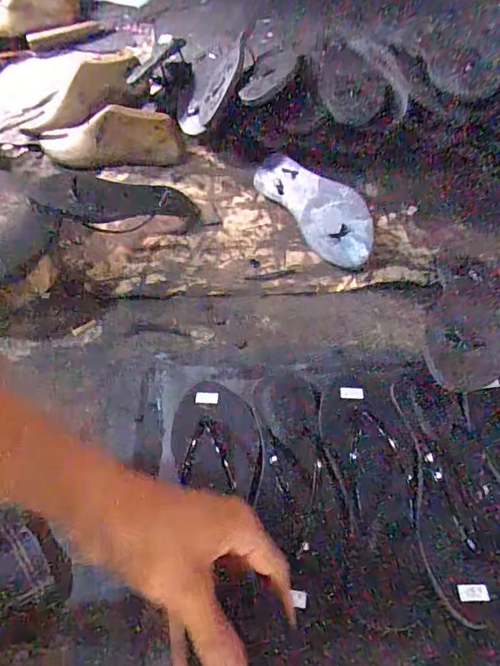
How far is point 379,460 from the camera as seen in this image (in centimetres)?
46.1

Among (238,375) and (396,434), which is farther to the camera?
(238,375)

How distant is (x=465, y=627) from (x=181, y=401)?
0.328 m

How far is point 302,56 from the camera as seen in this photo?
1.987 ft

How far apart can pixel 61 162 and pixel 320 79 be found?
43.1 cm

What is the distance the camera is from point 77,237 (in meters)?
0.623

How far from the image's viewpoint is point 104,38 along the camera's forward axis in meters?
1.050

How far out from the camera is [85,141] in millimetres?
728

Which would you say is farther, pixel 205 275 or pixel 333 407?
pixel 205 275

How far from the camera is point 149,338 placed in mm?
573

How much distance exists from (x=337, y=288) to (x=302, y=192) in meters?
0.158

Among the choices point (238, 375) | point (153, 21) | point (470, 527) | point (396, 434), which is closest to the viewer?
point (470, 527)

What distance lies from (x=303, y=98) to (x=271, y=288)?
0.269 m

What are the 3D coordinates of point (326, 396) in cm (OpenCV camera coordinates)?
(8.4, 6.9, 50.9)

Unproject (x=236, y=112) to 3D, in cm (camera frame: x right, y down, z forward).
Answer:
(-2.0, -32.9, 69.9)

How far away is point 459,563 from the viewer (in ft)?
1.337

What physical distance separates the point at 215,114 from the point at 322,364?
0.423 metres

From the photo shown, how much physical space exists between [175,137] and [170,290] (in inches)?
10.87

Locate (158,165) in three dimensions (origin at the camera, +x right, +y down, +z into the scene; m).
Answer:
(-0.150, -0.275, 0.765)

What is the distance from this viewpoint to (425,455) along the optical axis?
460mm

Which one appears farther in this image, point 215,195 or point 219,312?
point 215,195

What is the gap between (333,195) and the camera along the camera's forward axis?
0.628m

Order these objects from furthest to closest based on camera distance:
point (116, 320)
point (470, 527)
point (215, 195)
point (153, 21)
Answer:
point (153, 21) → point (215, 195) → point (116, 320) → point (470, 527)
